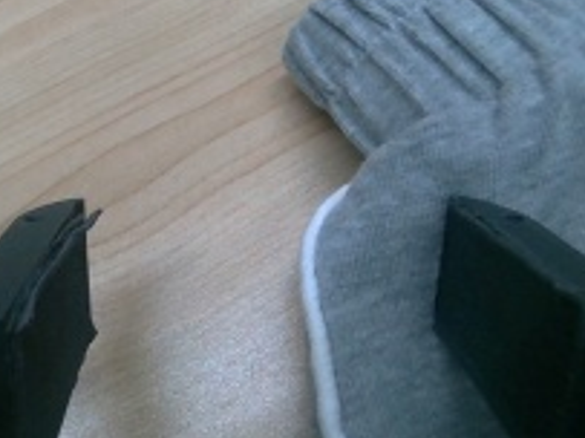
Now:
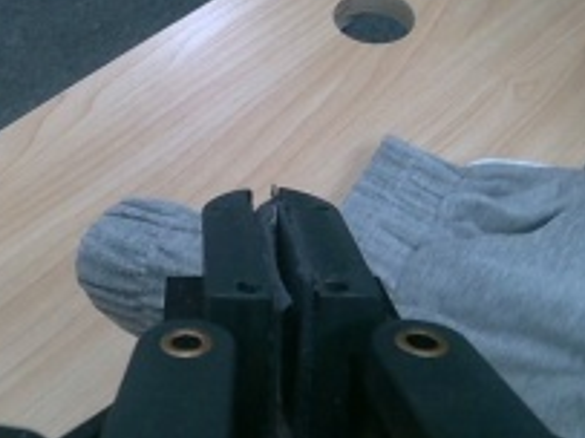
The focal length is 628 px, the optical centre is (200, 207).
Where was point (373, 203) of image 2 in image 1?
out of view
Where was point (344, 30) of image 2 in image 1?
out of view
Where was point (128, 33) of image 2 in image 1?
out of view
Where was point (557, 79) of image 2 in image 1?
out of view
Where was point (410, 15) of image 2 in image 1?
out of view
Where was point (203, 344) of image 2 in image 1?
on the gripper
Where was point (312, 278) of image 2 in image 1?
on the gripper
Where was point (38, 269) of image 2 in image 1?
out of view
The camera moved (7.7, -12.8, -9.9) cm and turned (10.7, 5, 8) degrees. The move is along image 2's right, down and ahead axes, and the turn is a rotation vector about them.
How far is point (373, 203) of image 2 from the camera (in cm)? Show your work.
Same point in image 1: out of view, so can't triangulate
Depth ~ 29.4 cm
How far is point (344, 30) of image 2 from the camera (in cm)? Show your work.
Same point in image 1: out of view, so can't triangulate
Depth ~ 38.5 cm
